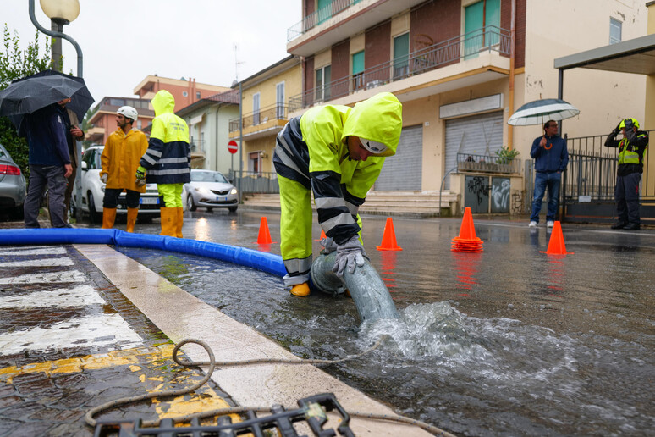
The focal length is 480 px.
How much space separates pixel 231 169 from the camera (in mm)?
27469

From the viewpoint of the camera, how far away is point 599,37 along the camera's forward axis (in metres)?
18.2

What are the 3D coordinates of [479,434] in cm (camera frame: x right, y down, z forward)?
(44, 62, 139)

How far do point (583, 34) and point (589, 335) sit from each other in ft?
62.0

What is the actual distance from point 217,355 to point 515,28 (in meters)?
17.0

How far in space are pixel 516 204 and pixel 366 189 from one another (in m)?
13.9

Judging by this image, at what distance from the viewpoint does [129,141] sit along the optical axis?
7.06m

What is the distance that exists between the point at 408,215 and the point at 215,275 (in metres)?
11.3

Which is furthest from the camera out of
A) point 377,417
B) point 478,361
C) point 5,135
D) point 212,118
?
point 212,118

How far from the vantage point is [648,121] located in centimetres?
1252

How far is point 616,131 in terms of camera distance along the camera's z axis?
31.8ft

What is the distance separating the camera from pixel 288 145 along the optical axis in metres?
3.27

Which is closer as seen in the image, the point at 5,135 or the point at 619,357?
the point at 619,357

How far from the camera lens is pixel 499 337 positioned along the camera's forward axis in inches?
88.7

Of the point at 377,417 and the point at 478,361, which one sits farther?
the point at 478,361

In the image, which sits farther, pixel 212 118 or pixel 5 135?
pixel 212 118

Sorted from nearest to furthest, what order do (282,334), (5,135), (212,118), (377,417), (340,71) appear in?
(377,417) → (282,334) → (5,135) → (340,71) → (212,118)

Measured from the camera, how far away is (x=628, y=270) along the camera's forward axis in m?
4.47

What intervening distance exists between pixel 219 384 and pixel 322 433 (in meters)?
0.54

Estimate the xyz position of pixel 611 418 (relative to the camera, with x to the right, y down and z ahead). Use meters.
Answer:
(0.87, 0.61, 1.48)

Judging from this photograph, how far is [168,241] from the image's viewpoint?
5648mm

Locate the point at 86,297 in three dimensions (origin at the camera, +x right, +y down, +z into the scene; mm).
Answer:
(-1498, 492, 3014)

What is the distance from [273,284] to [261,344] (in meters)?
1.55
